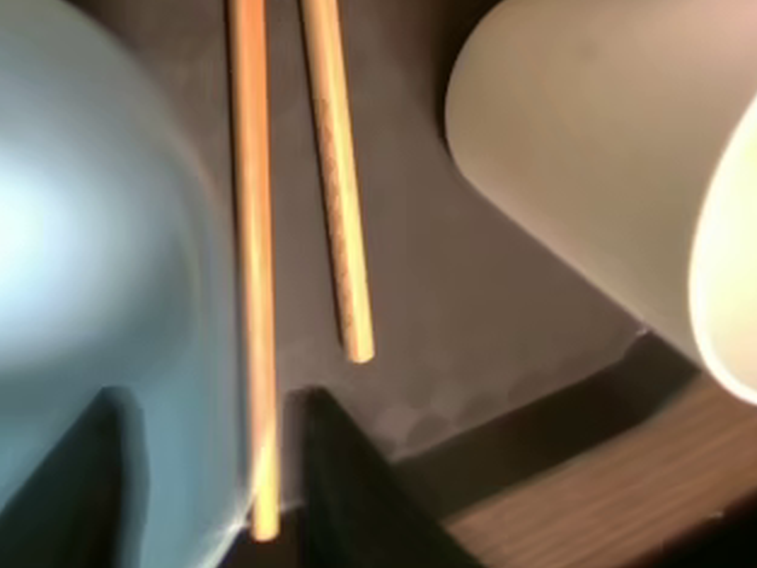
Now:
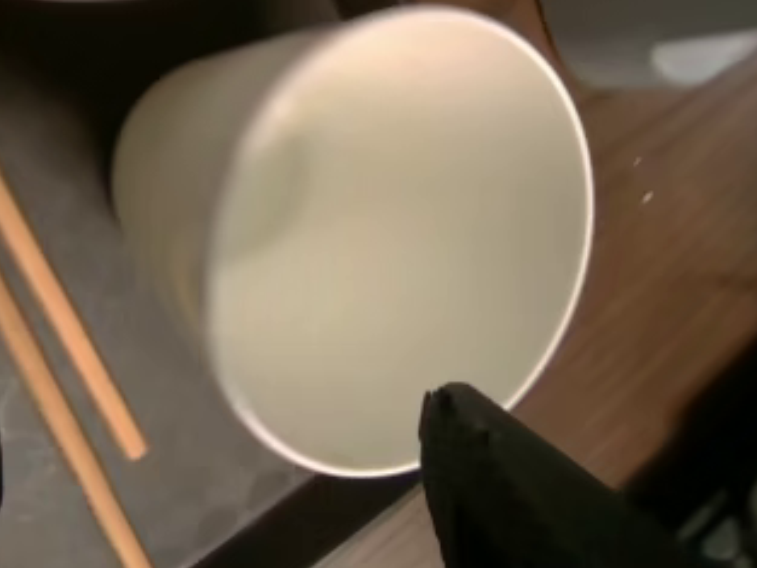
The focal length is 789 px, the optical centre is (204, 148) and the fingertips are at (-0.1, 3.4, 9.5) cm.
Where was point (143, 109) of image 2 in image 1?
[505, 20]
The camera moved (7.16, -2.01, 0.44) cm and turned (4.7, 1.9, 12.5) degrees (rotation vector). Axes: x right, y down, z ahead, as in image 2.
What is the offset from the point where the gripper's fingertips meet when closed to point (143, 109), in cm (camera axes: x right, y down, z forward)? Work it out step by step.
Match in image 1: (505, 20)
Lens distortion: small
Without the rotation = (505, 20) rotated by (-4.7, -1.9, -12.5) degrees = (445, 29)
Shift in x = 445 − 143 = 302 px
Pixels from centre = 445 − 204 = 241 px
Depth = (focal length × move right − pixels from centre × move ahead) ÷ shift = (789 × 7.16 − 241 × 0.44) ÷ 302 = (5649.24 − 106.04) ÷ 302 = 5543.2 ÷ 302 = 18.4 cm
Right of the camera = (x − centre x) × depth ÷ focal length = (143 − 204) × 18.4 ÷ 789 = -1.4 cm
Down from the camera = (y − centre y) × depth ÷ focal length = (109 − 148) × 18.4 ÷ 789 = -0.9 cm
Offset = (right, down, depth) − fingertips = (-1.4, -0.9, 18.4) − (-0.1, 3.4, 9.5) = (-1.3, -4.3, 8.9) cm
Between the fingers? no
